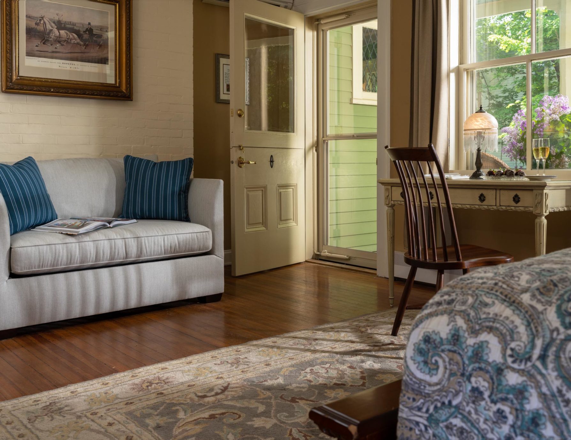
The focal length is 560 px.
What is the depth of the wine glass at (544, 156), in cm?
292.8
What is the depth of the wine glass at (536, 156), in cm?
294.9
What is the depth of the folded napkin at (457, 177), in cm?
334.2
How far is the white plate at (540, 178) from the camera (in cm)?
288.1
